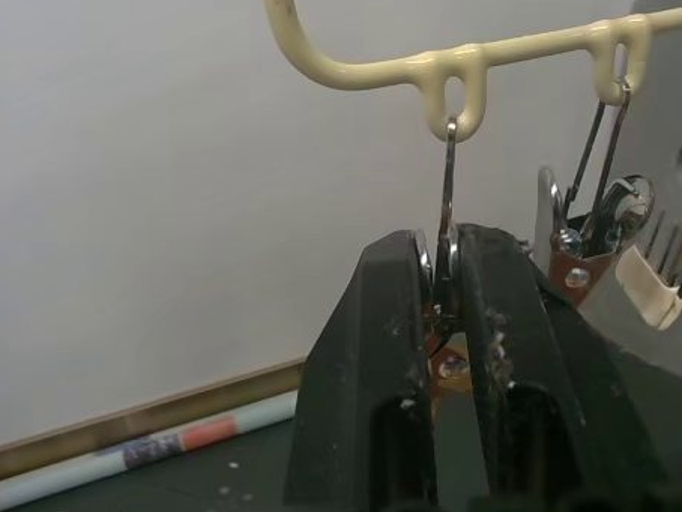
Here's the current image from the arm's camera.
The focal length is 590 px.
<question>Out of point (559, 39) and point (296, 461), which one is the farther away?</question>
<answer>point (559, 39)</answer>
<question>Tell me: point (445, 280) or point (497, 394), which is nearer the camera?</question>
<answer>point (497, 394)</answer>
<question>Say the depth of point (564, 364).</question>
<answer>67 mm</answer>
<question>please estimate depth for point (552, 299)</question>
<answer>77 mm</answer>
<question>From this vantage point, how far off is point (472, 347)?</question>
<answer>76 mm</answer>
